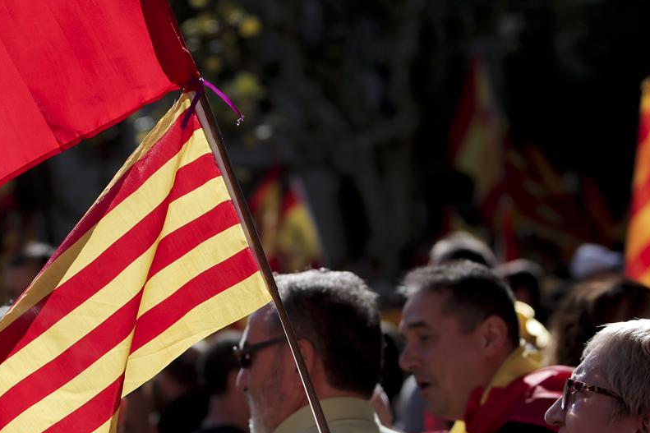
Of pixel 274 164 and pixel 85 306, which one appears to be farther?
pixel 274 164

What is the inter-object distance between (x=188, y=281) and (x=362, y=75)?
26155 millimetres

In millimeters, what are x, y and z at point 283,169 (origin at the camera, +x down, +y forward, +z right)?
(-664, 19805, -584)

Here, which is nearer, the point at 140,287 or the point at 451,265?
the point at 140,287

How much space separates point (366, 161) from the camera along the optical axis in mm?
23285

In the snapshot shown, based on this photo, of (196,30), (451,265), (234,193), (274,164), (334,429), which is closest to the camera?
(234,193)

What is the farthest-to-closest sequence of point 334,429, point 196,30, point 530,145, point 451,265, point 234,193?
point 530,145 → point 196,30 → point 451,265 → point 334,429 → point 234,193

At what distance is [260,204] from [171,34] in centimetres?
1261

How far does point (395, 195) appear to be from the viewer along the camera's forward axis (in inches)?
939

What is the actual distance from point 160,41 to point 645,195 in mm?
6741

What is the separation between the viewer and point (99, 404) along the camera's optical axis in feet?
11.1

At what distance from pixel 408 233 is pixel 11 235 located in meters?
8.28

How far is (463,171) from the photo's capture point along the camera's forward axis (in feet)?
56.2

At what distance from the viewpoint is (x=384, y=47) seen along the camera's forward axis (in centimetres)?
2317

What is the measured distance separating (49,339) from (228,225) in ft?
1.70

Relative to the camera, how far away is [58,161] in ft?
103

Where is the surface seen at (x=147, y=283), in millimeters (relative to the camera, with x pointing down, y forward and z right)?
(165, 3438, -440)

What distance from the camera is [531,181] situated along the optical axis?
19.0 meters

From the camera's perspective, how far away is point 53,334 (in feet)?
11.0

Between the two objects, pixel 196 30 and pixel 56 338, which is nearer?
pixel 56 338

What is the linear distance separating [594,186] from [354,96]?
161 inches

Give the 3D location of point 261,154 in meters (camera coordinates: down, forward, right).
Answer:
(-1.49, 33.71, -1.53)

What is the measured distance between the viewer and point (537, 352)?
5122mm
